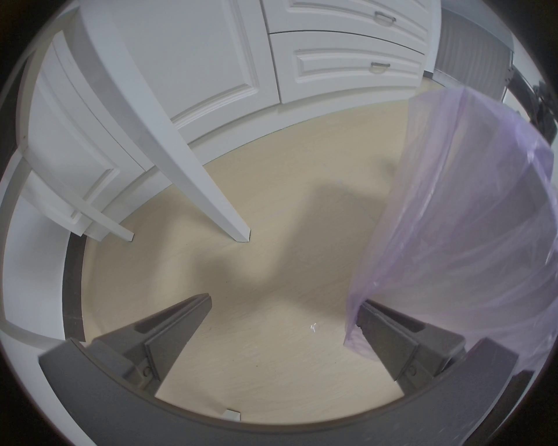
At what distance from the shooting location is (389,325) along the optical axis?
0.164 feet

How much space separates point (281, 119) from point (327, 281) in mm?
433

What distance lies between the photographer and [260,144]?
39.7 centimetres

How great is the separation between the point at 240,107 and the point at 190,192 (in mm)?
300

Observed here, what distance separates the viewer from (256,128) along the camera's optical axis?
380mm

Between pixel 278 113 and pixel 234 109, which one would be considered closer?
pixel 234 109

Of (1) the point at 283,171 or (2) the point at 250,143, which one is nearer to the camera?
(1) the point at 283,171

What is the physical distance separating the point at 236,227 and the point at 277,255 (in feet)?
0.275

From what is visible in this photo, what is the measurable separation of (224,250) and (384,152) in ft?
1.477

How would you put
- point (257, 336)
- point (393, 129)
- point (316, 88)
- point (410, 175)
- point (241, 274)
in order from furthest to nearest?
1. point (393, 129)
2. point (316, 88)
3. point (410, 175)
4. point (241, 274)
5. point (257, 336)

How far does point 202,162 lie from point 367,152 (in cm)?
45.0

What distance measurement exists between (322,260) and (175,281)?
287mm

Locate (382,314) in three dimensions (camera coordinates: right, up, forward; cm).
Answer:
(5.2, -4.6, 6.0)

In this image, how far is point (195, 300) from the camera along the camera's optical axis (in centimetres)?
7.9

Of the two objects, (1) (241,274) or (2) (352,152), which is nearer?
(1) (241,274)

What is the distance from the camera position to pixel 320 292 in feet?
0.704

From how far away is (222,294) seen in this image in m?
0.234

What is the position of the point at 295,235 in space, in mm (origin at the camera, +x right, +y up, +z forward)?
(30, -21, 263)

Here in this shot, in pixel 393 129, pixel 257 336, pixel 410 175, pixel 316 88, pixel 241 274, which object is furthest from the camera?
pixel 393 129

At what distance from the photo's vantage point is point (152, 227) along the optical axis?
0.331 meters

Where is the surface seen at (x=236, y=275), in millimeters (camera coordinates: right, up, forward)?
(-73, -89, 246)

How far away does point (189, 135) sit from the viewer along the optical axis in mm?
300

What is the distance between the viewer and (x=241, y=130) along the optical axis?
36.5cm
